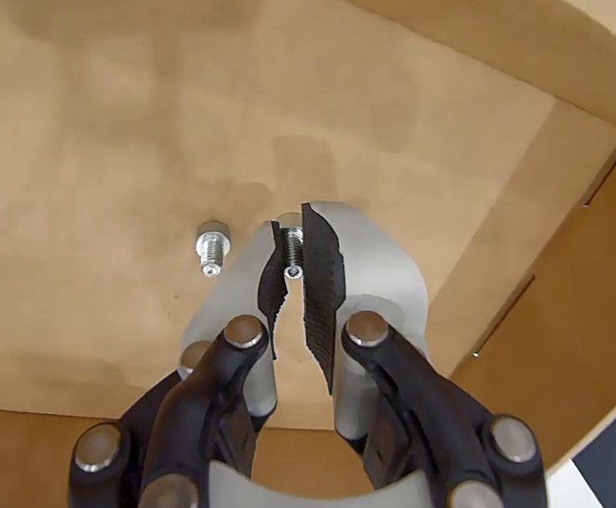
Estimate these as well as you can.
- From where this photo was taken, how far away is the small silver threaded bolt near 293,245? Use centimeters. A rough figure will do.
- I'd say 13 centimeters.
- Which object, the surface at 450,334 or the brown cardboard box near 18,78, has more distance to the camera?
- The surface at 450,334 is more distant.
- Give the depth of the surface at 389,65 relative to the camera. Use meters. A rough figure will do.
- The depth is 0.13 meters.
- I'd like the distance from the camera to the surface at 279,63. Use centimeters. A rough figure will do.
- About 12 centimeters from the camera.
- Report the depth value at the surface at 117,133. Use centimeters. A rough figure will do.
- Estimated at 13 centimeters.
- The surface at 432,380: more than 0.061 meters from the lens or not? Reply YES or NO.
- YES
